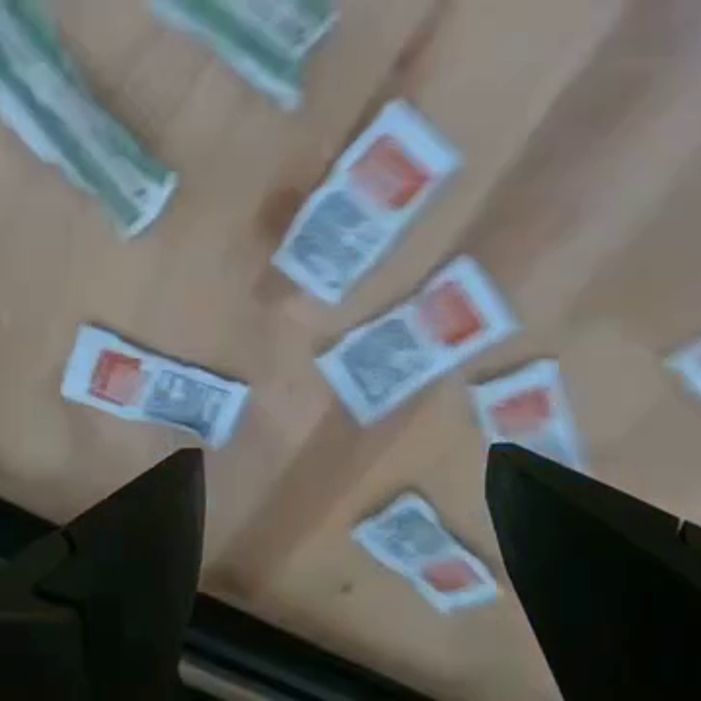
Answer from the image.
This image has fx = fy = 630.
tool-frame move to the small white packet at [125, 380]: 6.7 cm left; 3.0 cm down; 11.3 cm forward
